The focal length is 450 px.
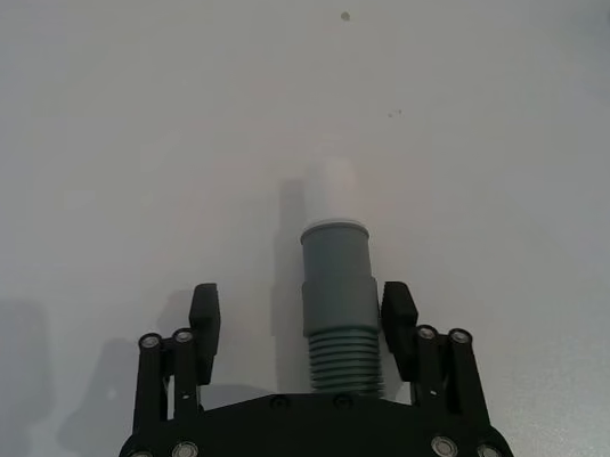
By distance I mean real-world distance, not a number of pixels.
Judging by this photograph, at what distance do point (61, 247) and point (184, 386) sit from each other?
102mm

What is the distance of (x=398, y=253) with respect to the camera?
0.182 m

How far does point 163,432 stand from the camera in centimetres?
10.0

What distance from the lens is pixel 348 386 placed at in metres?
0.144

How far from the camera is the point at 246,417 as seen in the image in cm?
10.3

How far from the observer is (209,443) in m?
0.097

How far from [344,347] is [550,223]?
0.106 meters

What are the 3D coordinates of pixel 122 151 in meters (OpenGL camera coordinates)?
(-0.084, 0.036, -0.204)

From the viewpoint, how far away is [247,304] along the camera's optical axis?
0.177m

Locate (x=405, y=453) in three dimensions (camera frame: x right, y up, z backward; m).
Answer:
(0.022, -0.049, -0.096)

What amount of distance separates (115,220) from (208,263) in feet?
0.154

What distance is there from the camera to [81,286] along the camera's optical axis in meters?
0.182

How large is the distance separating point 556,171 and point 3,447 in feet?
0.805

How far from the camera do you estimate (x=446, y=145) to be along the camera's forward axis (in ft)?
0.665

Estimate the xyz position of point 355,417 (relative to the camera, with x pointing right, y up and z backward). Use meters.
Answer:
(0.012, -0.044, -0.104)

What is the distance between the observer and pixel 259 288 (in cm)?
17.9

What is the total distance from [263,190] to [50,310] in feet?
0.331

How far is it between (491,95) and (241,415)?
0.611ft
